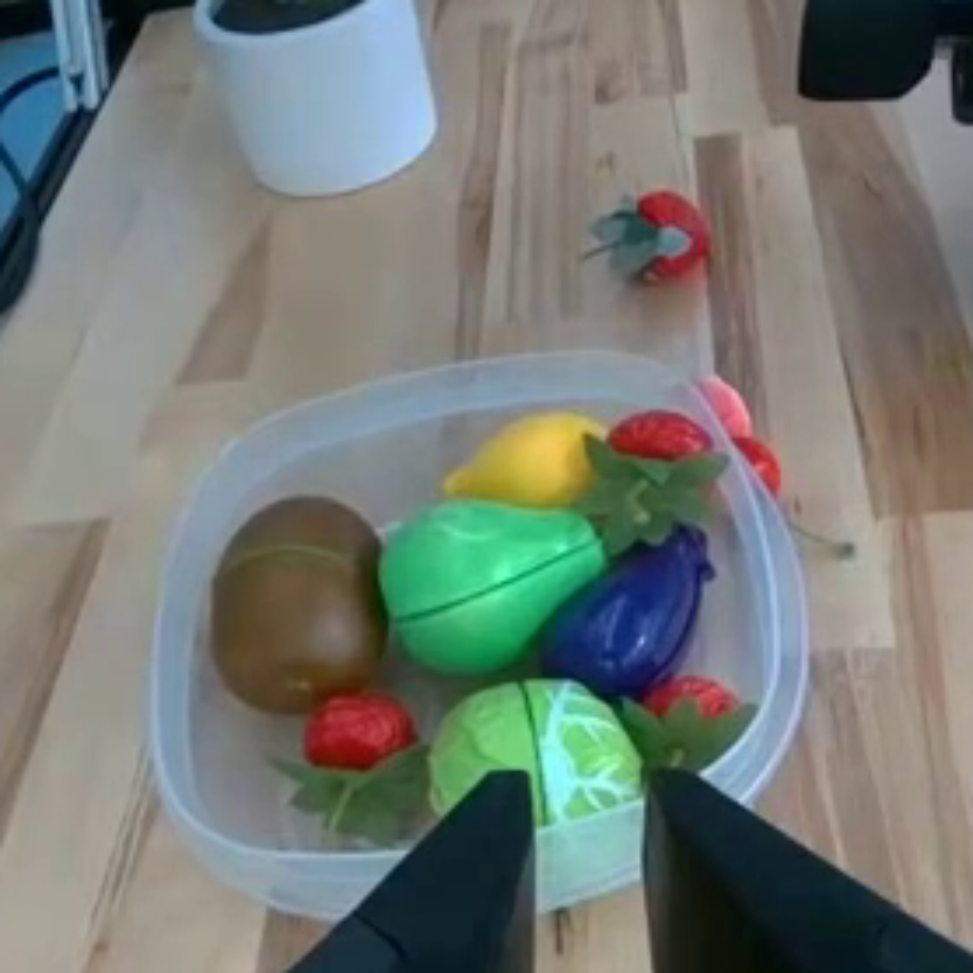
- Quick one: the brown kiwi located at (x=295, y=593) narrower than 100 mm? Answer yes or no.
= Yes.
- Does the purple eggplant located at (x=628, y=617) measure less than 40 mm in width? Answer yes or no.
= Yes.
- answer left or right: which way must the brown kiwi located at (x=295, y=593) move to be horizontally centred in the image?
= right
